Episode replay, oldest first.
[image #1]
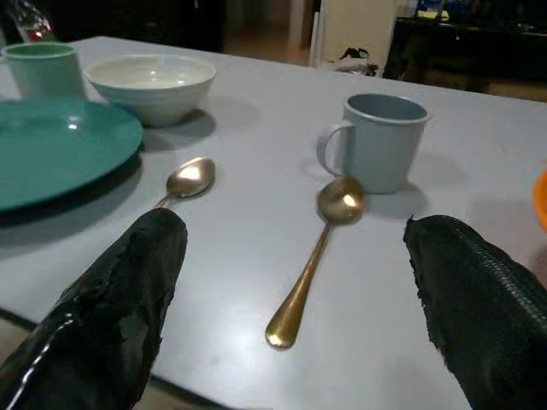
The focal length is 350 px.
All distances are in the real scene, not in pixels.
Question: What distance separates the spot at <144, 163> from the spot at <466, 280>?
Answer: around 13.9 inches

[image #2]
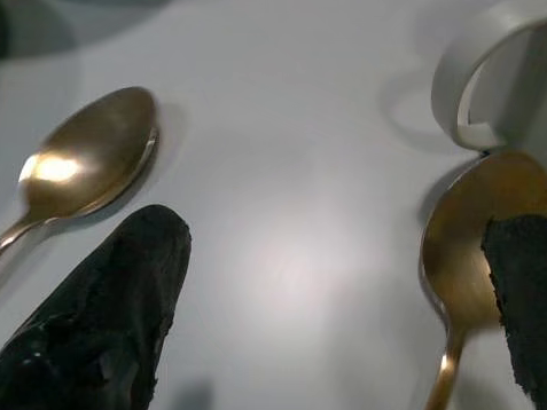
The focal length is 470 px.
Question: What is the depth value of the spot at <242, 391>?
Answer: around 5.5 inches

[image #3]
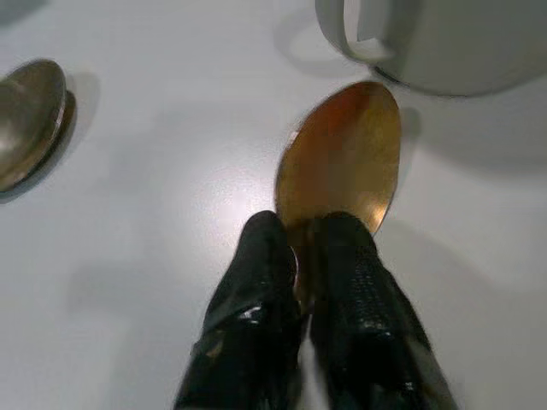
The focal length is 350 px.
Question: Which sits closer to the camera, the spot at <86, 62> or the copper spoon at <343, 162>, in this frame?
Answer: the copper spoon at <343, 162>

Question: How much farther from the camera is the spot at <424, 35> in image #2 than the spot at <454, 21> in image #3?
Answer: 4.9 inches

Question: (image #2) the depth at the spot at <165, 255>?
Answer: around 3.6 inches

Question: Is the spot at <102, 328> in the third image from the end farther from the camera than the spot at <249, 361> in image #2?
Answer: no

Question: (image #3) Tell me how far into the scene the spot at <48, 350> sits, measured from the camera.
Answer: around 4.2 inches

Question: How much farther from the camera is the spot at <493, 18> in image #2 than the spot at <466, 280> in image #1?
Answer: 2.0 inches

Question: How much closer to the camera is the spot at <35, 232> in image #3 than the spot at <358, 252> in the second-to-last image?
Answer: 1.4 inches

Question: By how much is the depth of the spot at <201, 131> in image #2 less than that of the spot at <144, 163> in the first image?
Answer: 6.7 inches

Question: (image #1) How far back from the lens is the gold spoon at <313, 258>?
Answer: around 10.5 inches

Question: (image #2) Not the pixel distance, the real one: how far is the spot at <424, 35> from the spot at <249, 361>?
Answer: around 7.2 inches

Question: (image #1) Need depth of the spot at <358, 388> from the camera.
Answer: around 7.5 inches

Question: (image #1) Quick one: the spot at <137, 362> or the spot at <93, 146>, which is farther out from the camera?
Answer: the spot at <93, 146>

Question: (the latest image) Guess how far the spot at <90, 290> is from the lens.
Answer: around 4.5 inches

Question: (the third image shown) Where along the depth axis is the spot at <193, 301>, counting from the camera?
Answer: around 4.4 inches

